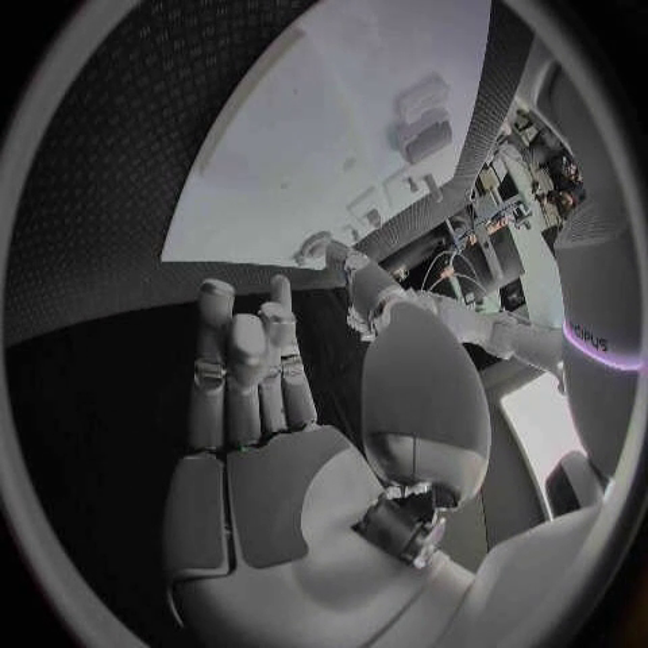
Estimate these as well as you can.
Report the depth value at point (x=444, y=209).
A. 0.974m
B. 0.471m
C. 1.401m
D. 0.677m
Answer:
B
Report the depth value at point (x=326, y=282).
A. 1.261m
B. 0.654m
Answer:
B
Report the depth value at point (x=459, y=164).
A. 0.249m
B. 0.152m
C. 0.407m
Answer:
A
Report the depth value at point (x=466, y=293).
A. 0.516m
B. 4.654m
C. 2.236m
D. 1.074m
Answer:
D
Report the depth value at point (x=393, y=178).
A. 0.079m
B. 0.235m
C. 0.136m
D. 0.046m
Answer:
B
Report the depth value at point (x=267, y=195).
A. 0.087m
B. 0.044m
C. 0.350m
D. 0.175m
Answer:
D
